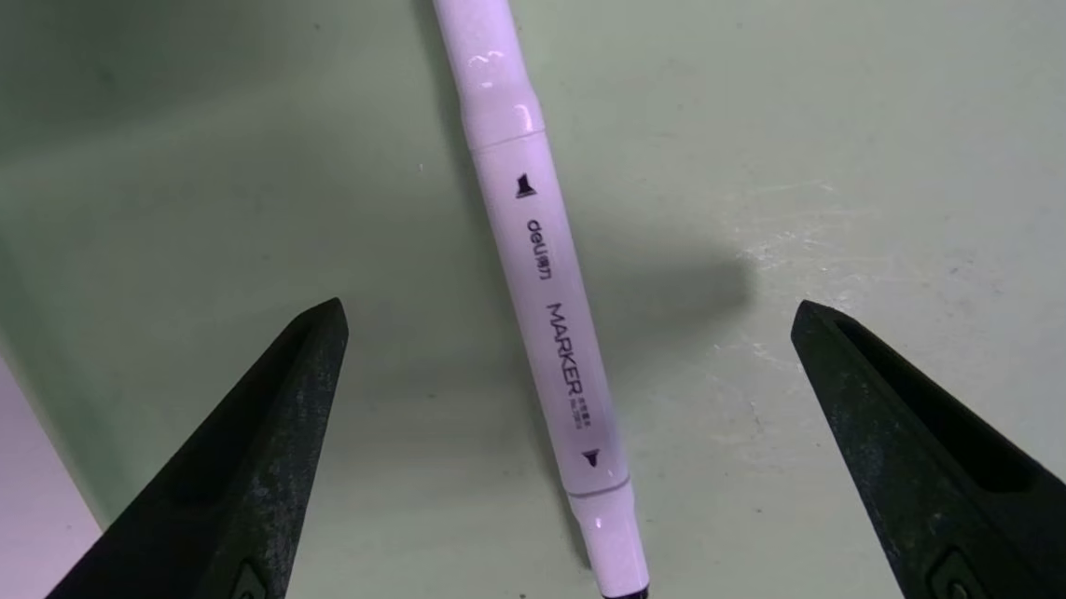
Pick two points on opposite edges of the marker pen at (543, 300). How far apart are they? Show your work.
Physical size ≈ 1.5 cm
Edge pixels: (514, 307), (585, 290)
Size in the image = √((585 - 514)² + (307 - 290)²) = 73 px
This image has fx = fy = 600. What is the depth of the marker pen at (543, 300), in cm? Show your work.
Distance = focal length × physical size / size in the image = 600 × 1.5 / 73 = 12.3 cm
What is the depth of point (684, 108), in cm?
13.1
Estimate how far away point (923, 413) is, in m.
0.09
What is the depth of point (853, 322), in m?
0.11
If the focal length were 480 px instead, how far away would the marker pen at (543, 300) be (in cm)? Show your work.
Distance = focal length × physical size / size in the image = 480 × 1.5 / 73 = 9.9 cm
